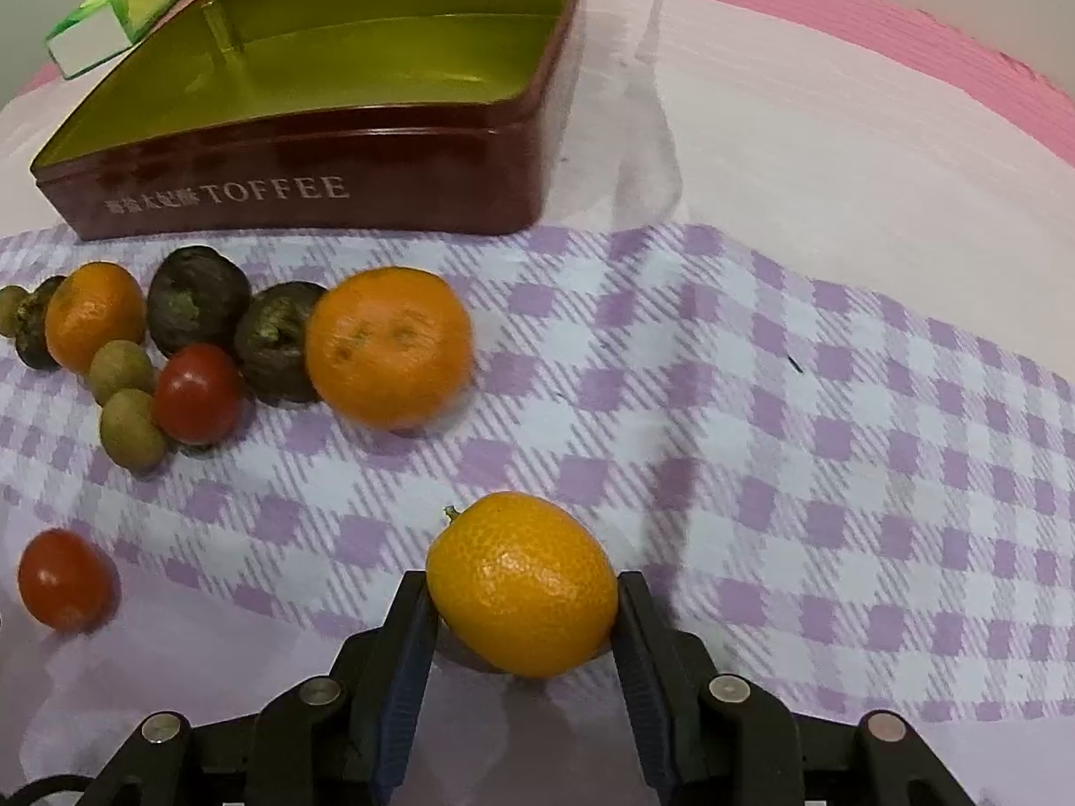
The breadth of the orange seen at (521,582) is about 39 millimeters.
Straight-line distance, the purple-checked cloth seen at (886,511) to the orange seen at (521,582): 115 millimeters.
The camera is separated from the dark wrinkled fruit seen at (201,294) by 140 millimeters.
